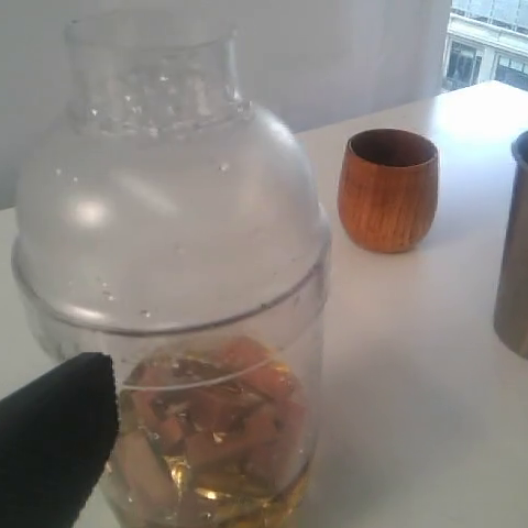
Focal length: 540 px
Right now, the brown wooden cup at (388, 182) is 26.8 cm from the gripper tips.
